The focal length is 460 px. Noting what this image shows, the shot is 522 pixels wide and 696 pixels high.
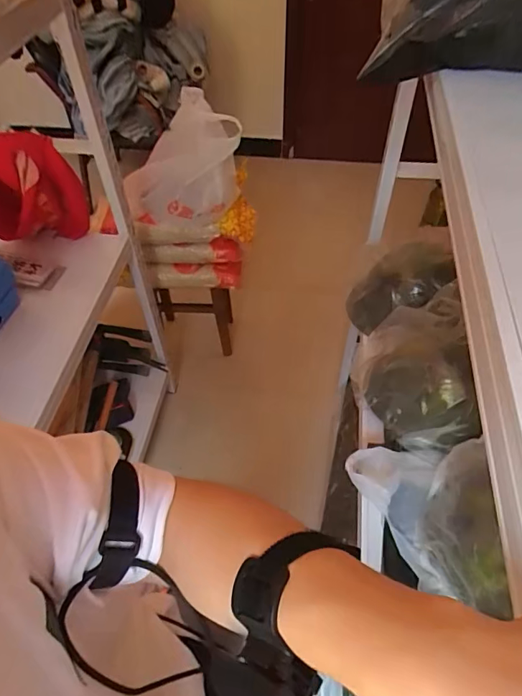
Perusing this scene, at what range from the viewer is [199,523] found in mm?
334

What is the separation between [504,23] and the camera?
0.461 metres

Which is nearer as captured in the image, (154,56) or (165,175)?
(165,175)

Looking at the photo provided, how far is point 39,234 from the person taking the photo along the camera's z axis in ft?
3.910

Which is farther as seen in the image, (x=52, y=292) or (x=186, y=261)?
(x=186, y=261)

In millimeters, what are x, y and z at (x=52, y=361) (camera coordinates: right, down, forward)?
(-465, 32, 1001)

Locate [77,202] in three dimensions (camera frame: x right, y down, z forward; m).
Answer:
(-0.450, -0.354, 1.122)

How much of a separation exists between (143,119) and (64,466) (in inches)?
82.21

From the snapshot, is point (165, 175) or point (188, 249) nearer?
point (165, 175)

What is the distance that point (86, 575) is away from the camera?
300mm

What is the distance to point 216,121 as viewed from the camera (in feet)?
4.094

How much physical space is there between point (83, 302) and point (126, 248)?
22.0cm

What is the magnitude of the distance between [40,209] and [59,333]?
34.9 cm

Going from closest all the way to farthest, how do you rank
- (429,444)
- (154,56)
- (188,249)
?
(429,444), (188,249), (154,56)

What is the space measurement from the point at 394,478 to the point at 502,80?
537 mm

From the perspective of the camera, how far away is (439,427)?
2.468ft

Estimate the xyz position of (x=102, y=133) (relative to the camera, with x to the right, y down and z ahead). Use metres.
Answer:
(-0.357, -0.476, 1.036)

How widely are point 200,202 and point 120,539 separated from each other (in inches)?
43.56

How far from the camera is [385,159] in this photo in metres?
0.951

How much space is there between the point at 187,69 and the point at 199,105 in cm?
95.7

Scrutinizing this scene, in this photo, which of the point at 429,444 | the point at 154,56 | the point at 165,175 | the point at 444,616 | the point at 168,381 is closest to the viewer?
the point at 444,616

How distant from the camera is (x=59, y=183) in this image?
1097 mm

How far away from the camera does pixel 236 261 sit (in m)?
1.443
